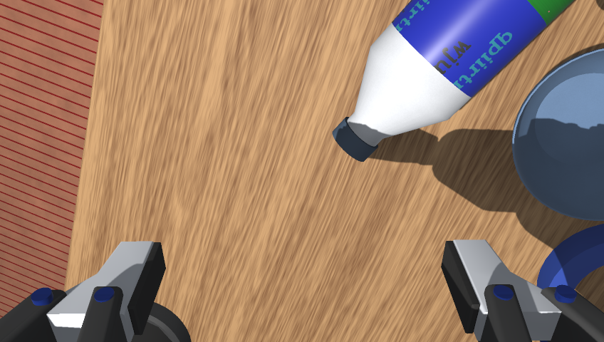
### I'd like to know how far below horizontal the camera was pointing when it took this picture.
66 deg

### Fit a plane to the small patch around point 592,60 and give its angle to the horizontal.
59 deg

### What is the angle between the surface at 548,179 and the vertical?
32 deg

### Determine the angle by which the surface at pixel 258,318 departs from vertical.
90 deg

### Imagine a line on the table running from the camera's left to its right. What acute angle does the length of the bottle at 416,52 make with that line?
50 deg

